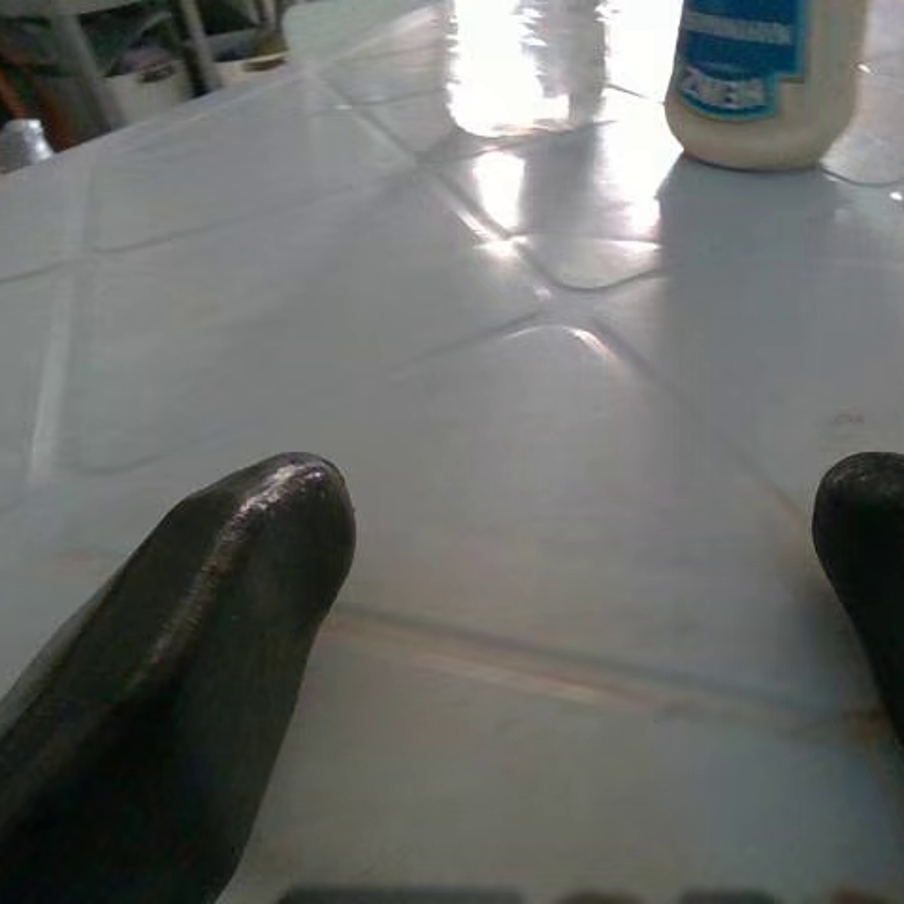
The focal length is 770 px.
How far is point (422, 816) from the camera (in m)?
0.088
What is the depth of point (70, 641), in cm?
6.4
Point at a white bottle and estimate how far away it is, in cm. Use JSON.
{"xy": [761, 95], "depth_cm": 21.4}
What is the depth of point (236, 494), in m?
0.081
